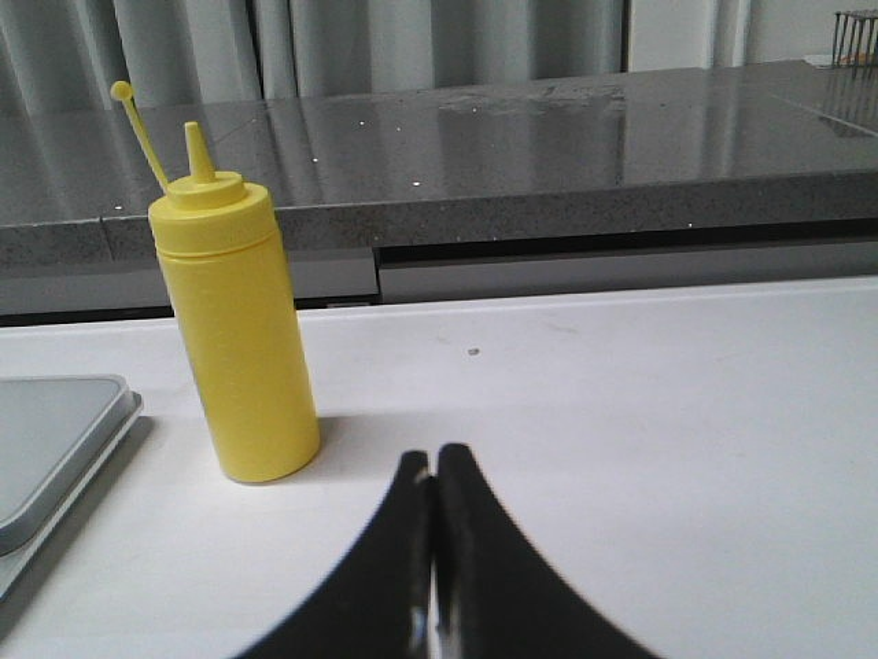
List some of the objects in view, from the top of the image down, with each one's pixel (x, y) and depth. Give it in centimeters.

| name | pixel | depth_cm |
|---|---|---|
| yellow squeeze bottle | [222, 260] | 33.3 |
| gray tray | [56, 433] | 39.8 |

